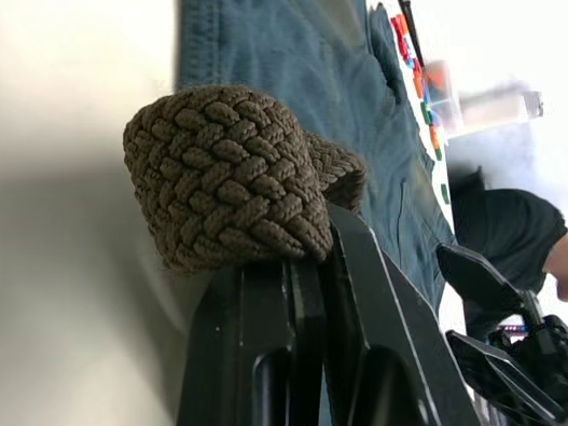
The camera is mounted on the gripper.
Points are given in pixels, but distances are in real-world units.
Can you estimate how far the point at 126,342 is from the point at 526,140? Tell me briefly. Around 112.7 centimeters.
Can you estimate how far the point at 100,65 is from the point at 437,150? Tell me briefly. Around 69.6 centimeters.
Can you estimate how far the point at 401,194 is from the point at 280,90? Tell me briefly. Around 24.7 centimeters.
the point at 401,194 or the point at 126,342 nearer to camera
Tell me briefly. The point at 126,342 is closer.
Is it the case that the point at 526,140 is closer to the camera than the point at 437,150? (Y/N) N
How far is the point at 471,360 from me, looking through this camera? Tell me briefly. Estimated at 25.0 centimeters.
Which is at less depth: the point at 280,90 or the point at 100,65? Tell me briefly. The point at 100,65, by the look of it.
